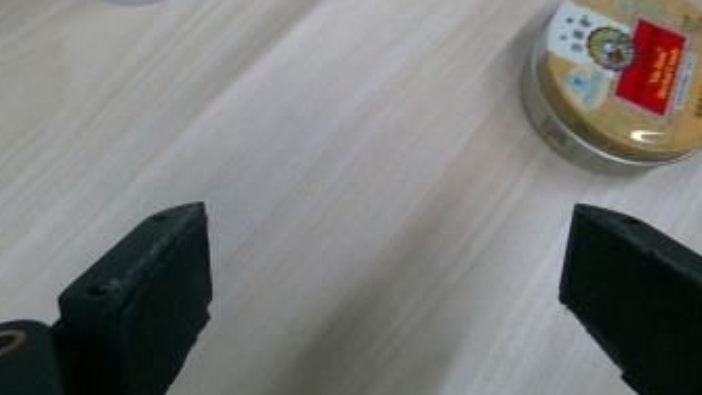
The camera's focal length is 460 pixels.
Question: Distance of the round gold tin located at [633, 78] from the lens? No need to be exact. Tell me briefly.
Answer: Close to 0.16 m.

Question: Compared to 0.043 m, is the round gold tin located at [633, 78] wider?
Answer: Yep

